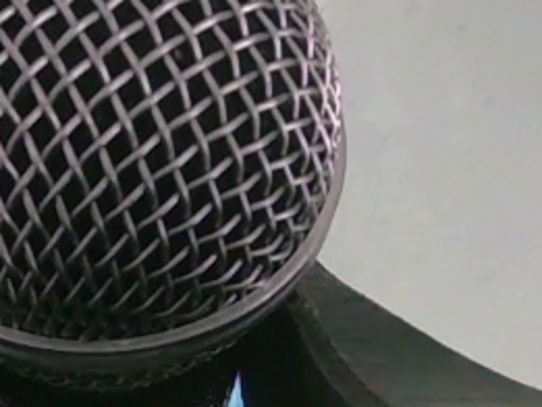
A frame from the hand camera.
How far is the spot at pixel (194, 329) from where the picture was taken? 0.086 metres.
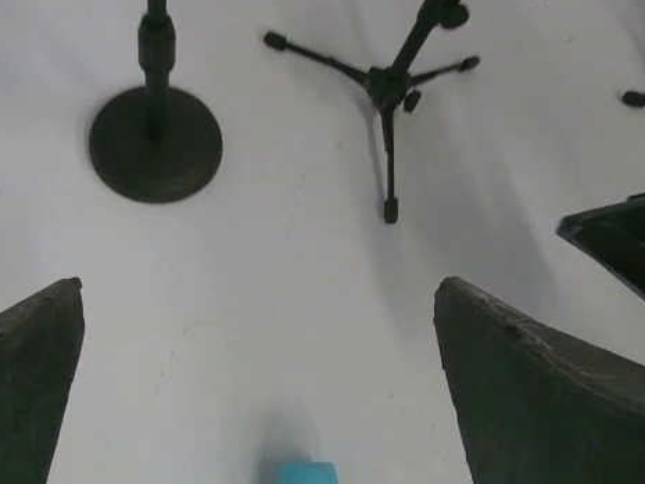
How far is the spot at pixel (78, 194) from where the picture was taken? 0.456 metres.
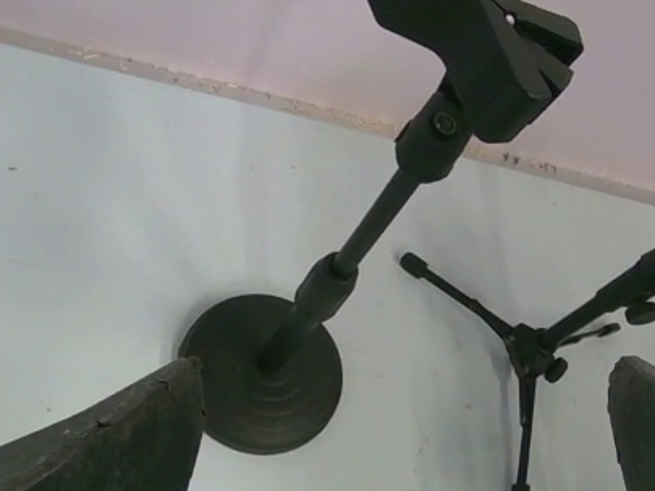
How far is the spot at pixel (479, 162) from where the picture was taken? 0.664 metres.
